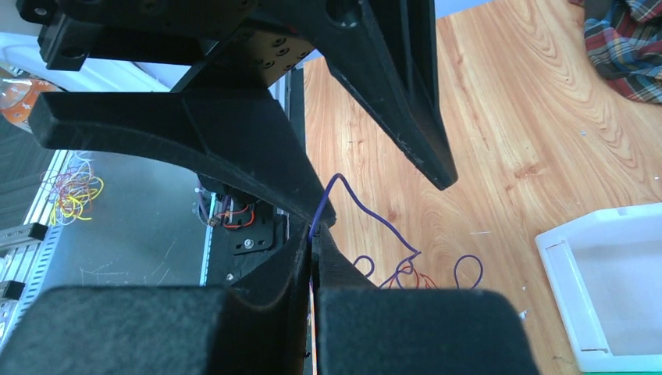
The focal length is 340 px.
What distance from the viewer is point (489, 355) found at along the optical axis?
2.9 centimetres

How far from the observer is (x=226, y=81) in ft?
0.470

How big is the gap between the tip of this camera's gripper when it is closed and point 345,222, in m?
0.303

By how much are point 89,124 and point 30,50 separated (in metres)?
0.277

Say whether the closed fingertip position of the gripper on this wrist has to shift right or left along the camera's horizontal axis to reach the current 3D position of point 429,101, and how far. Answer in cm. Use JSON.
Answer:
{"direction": "right", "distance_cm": 4.6}

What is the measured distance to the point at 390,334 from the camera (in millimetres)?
30

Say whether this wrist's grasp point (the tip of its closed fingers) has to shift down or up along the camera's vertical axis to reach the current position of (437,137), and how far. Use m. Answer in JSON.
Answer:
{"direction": "up", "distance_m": 0.037}

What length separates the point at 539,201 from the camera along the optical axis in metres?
0.379

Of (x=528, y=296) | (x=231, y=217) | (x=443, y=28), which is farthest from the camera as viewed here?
(x=443, y=28)

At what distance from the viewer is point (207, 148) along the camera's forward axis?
0.416 feet

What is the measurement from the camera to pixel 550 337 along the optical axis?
12.52 inches

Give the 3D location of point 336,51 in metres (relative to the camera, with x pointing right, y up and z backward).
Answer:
(0.002, 0.036, -0.091)

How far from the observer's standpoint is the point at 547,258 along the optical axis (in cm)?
32.0

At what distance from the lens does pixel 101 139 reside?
0.109 m

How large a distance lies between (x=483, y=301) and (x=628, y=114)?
1.648ft

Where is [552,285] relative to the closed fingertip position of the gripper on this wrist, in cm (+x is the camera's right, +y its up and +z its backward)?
(21.6, -7.4, -16.3)

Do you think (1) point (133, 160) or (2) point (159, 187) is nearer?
(2) point (159, 187)

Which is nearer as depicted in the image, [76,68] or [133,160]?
[76,68]

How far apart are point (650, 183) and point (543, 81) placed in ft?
0.578

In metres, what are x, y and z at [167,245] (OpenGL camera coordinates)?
(-0.255, -0.096, -0.531)

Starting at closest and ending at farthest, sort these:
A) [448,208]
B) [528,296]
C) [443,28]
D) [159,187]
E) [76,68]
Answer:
[76,68] < [528,296] < [448,208] < [443,28] < [159,187]

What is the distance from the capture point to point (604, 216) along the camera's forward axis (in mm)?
283

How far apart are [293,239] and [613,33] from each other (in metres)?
0.513

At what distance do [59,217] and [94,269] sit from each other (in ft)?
0.623

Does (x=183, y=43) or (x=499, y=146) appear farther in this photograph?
(x=499, y=146)

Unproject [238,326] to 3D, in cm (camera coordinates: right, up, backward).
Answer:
(-1.0, -1.6, -3.8)

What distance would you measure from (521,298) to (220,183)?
354 millimetres
